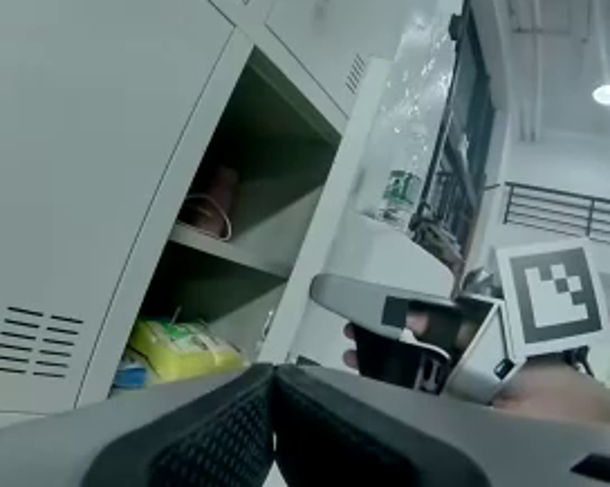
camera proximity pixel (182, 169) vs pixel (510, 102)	pixel (182, 169)
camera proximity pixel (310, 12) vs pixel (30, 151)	pixel (30, 151)
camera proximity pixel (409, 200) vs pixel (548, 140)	pixel (409, 200)
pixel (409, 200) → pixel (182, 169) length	46.3 cm
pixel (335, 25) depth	41.9 cm
